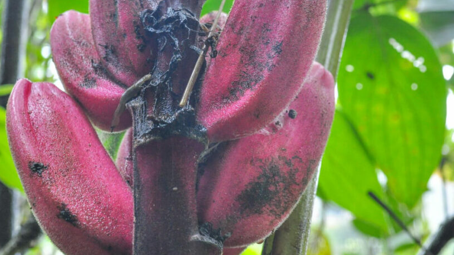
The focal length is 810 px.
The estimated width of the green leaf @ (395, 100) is 73 millimeters.
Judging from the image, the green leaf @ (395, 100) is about 134 millimeters long.
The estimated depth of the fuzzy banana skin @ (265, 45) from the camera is 324 millimeters.
